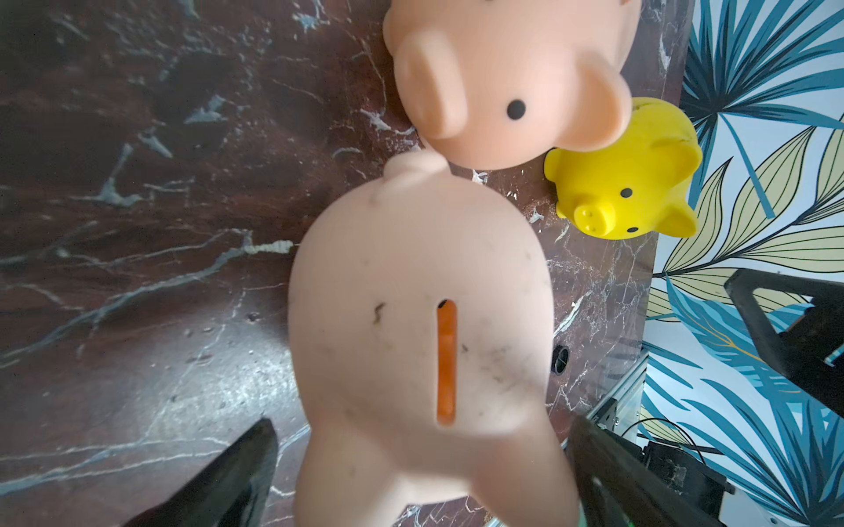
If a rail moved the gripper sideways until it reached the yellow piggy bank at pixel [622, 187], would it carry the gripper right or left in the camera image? right
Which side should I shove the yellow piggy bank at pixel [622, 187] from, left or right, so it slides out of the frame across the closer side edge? left
